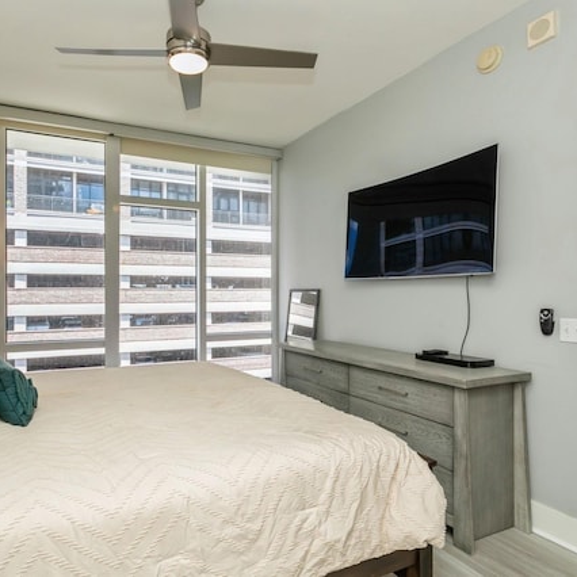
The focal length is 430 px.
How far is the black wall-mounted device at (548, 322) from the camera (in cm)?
212.7
